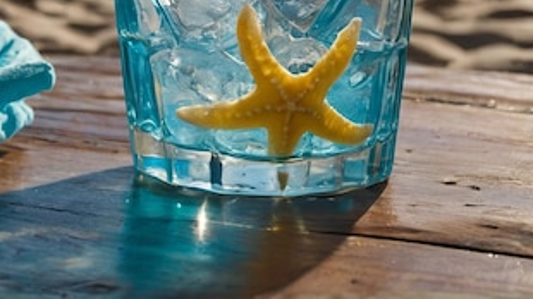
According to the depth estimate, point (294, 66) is 48.7 cm from the camera.
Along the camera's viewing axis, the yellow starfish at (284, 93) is 47.6 cm out.
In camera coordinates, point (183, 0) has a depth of 49.5 cm.
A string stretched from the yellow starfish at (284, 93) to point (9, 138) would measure 10.9 cm.
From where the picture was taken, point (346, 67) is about 48.6 cm away.
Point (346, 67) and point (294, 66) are 1.3 cm apart.
